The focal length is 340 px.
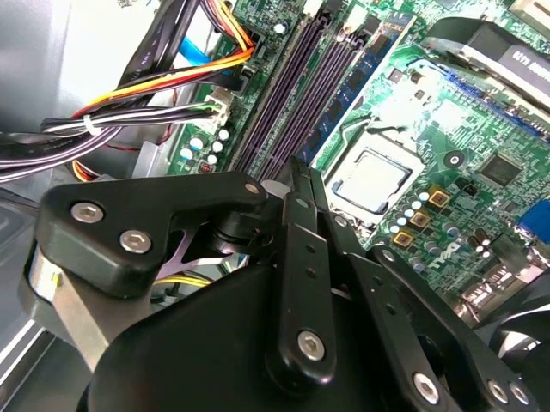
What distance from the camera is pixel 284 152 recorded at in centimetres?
20.9

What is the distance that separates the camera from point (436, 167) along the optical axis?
21.3 centimetres

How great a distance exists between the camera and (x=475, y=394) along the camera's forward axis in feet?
0.25

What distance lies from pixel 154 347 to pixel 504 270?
0.26 meters

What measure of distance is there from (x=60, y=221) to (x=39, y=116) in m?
0.21

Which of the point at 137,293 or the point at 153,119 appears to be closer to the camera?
the point at 137,293

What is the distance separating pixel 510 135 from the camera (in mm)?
200

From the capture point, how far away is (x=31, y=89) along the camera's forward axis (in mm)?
219

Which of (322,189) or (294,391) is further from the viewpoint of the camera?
(322,189)

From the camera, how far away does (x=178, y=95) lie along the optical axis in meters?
0.20

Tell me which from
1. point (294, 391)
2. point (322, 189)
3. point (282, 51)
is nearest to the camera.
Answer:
point (294, 391)

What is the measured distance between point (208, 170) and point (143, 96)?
2.76 inches

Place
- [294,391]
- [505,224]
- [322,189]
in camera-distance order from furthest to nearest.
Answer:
[505,224]
[322,189]
[294,391]

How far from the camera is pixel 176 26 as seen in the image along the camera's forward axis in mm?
138

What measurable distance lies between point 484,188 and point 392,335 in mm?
186

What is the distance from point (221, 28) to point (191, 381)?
13.9 cm

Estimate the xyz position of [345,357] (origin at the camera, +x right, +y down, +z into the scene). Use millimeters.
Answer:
(16, 33, 73)

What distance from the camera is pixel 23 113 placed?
0.23 metres

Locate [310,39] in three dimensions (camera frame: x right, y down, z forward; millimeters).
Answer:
(19, -85, 175)

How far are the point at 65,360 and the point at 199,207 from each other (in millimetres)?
201

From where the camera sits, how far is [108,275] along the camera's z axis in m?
0.07

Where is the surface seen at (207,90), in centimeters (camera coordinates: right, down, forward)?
(-3.8, -6.6, 19.6)
